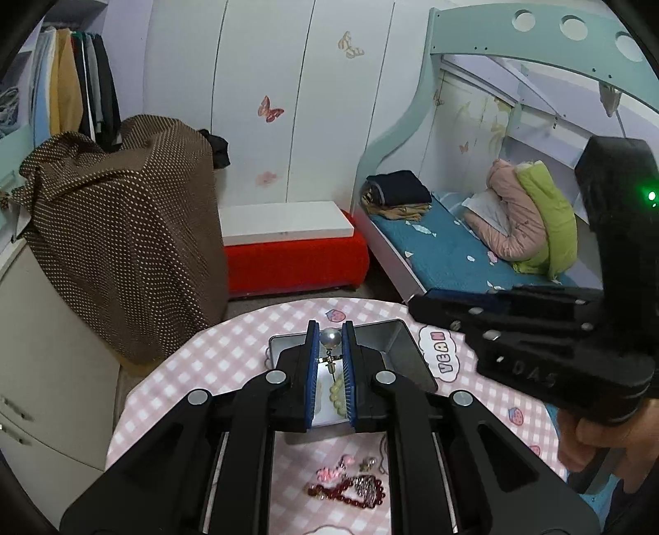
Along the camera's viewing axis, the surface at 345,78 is 971mm out.
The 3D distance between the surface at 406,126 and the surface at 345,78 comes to 425mm.
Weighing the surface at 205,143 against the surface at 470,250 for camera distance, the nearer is the surface at 205,143.
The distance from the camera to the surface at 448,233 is 1193mm.
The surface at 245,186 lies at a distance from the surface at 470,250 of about 1158mm.
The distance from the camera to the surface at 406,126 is 1184mm.
